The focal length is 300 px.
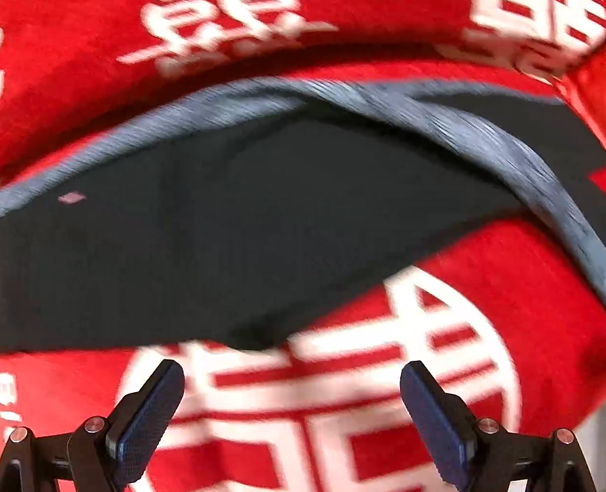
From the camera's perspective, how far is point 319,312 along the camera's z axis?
19.8 cm

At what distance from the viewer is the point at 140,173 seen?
0.24 metres

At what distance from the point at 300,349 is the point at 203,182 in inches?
5.93

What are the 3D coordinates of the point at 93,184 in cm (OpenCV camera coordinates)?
(-20.1, -6.7, 23.7)

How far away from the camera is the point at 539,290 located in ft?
0.69

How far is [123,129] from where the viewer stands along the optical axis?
0.25 meters

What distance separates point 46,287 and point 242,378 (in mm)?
190

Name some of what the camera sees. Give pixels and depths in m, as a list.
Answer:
- red blanket [328, 459]: 0.173 m
- grey waistband [507, 154]: 0.208 m

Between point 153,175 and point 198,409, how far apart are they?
20.0 centimetres

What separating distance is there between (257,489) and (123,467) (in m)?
0.16

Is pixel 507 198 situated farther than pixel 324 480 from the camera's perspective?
Yes

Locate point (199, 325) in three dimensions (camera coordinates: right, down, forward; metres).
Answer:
(-0.069, 0.052, 0.187)

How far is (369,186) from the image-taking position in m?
0.23

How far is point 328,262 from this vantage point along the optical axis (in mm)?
203

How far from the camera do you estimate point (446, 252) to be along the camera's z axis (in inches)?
8.45

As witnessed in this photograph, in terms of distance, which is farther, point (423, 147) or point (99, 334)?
point (423, 147)

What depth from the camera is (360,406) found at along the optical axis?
18.2 centimetres
